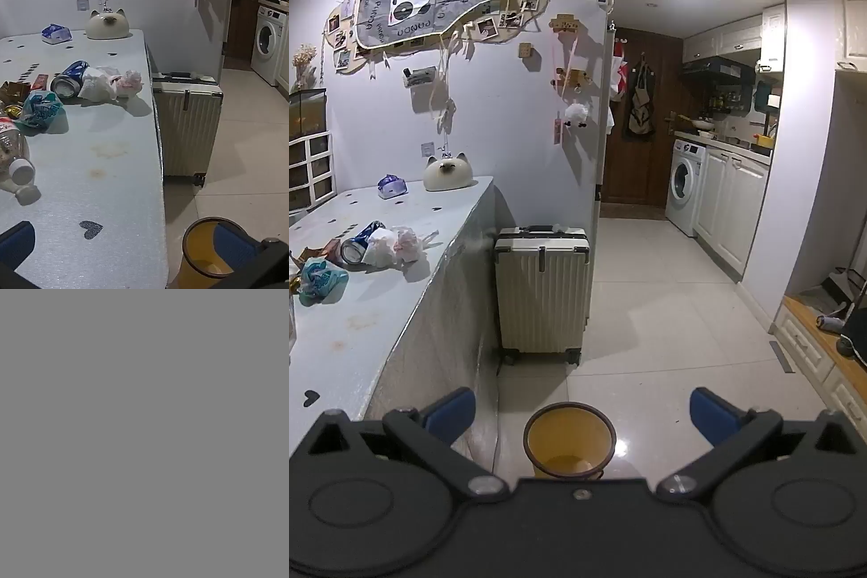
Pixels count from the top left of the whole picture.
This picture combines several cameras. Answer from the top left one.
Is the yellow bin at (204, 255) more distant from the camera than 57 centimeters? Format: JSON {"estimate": true}
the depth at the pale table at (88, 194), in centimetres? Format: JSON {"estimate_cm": 34.6}
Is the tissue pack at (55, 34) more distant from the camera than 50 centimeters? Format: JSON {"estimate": true}
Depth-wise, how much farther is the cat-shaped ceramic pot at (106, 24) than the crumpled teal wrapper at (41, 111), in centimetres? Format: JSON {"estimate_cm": 54.0}
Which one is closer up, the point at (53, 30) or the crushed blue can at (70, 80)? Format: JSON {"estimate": "crushed blue can at (70, 80)"}
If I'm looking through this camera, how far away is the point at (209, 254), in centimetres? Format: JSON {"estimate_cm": 102.2}
